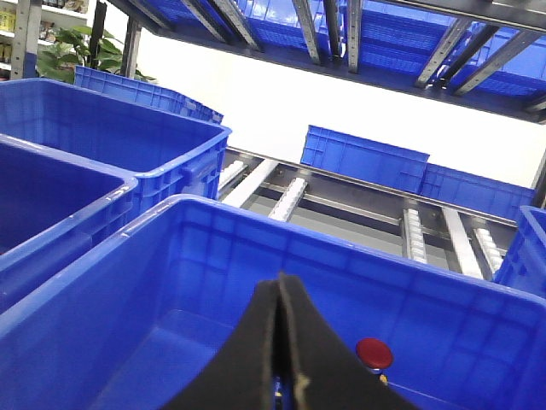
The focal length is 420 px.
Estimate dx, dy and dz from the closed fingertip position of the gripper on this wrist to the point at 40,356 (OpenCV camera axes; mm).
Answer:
(-167, 81, 180)

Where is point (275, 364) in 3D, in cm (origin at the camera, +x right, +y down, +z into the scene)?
(0.0, 3.5, 8.7)

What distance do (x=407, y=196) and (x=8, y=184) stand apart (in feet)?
3.00

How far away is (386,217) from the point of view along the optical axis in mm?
1144

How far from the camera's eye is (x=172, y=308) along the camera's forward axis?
0.51m

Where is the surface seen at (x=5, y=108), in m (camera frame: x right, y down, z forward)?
(-0.487, -0.159, 0.758)

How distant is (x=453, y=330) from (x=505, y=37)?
768 millimetres

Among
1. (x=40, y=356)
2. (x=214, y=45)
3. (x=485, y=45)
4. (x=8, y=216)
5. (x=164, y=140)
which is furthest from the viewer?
(x=214, y=45)

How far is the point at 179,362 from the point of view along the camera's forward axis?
1.476 feet

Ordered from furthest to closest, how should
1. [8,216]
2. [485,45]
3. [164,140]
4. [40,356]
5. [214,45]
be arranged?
[214,45]
[485,45]
[164,140]
[8,216]
[40,356]

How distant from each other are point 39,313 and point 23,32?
1.59 m

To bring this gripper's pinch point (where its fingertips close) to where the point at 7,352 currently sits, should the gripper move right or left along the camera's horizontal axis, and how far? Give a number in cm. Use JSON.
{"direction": "left", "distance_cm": 16.9}

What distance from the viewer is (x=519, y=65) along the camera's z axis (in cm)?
100.9

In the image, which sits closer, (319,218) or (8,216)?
(8,216)

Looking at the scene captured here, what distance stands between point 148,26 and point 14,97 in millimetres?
784

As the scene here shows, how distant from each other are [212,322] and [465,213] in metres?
0.84

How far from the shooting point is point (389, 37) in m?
1.07

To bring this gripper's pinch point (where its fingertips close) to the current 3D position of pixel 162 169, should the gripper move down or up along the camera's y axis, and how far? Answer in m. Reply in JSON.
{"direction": "up", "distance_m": 0.065}

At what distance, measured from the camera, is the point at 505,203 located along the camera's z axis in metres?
1.18

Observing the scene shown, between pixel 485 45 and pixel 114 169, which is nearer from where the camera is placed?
pixel 114 169

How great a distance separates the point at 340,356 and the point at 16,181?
0.53 metres

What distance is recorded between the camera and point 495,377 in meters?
0.44

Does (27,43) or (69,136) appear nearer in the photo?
(69,136)

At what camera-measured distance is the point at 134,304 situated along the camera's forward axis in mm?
423

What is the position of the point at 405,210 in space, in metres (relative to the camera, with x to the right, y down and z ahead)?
(0.346, 0.038, 1.121)

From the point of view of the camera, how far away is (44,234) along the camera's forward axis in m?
0.34

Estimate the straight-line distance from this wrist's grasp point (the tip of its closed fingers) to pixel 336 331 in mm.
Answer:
377
